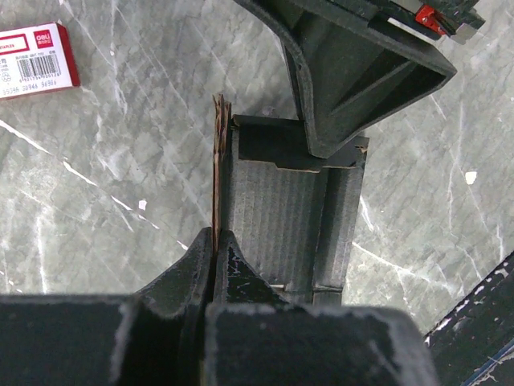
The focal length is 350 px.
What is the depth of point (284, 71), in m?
0.23
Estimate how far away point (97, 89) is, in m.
0.23
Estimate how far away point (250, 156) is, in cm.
21.2
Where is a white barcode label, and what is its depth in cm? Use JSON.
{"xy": [39, 66], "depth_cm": 21.6}
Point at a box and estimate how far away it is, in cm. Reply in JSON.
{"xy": [13, 63], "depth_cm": 21.5}
